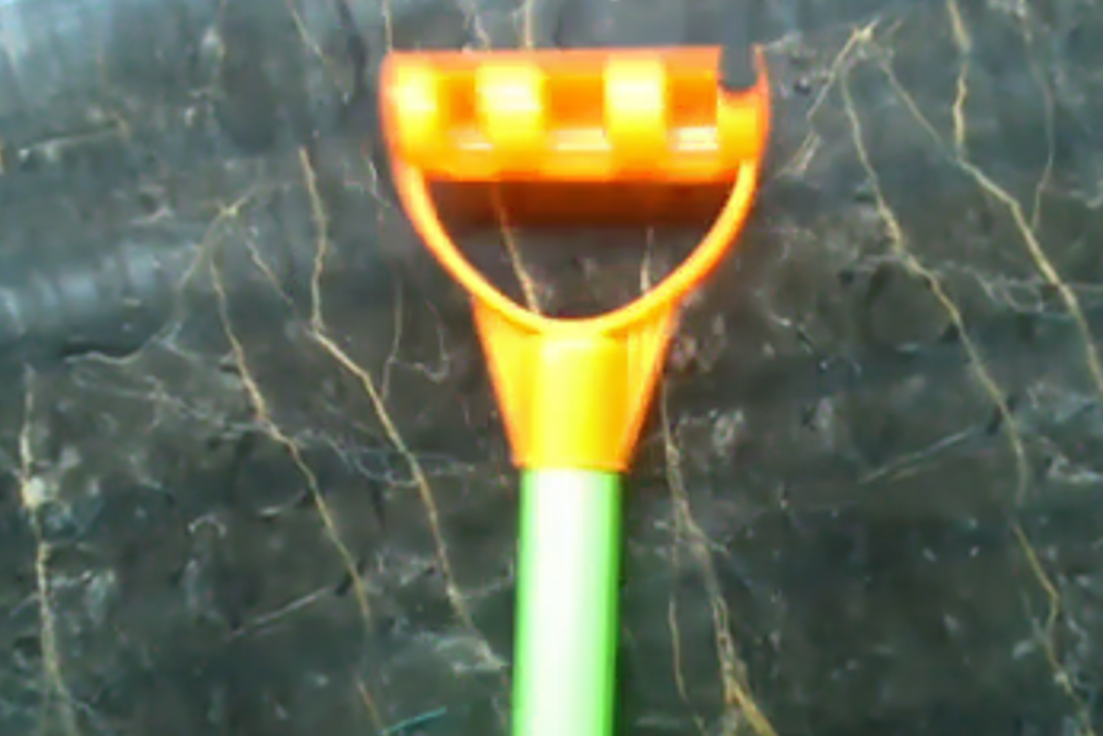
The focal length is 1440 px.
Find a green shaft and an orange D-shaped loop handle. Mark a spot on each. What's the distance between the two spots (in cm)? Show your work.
Green shaft: pixel (569, 543), depth ≈ 29.7 cm
Orange D-shaped loop handle: pixel (584, 119), depth ≈ 30.7 cm
Offset across the image ≈ 9.0 cm
Depth offset = 30.7 - 29.7 = 1.0 cm
Distance = √(offset across the image² + depth offset²) = √(9.0² + 1.0²) = 9.1 cm
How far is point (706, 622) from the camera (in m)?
0.315
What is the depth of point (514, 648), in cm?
31.8
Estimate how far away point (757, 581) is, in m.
0.314
